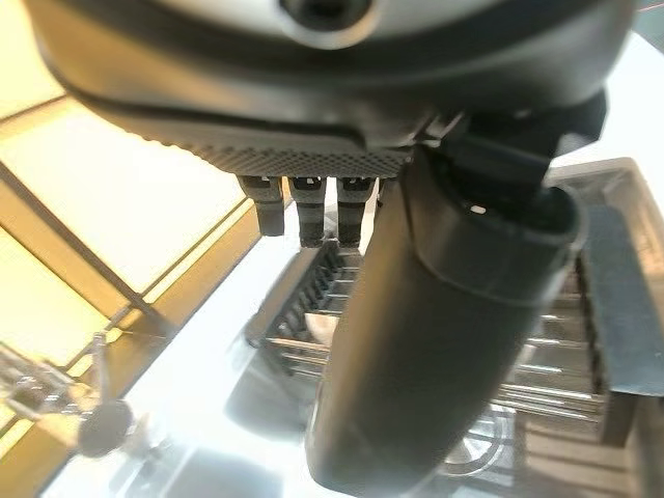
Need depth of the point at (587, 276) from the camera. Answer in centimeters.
The z-distance from the camera to the point at (587, 276) is 28.3 cm.

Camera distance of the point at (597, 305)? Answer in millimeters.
The point at (597, 305) has a depth from the camera of 258 mm.

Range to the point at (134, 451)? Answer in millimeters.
The distance from the camera to the point at (134, 451) is 280 mm.

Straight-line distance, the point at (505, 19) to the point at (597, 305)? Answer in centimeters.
Straight-line distance, the point at (505, 19) to the point at (597, 305): 29.2 cm.

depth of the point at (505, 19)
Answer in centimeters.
From the lens, the point at (505, 19) is about 4.1 cm away.

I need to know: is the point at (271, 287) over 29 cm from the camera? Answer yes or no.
yes

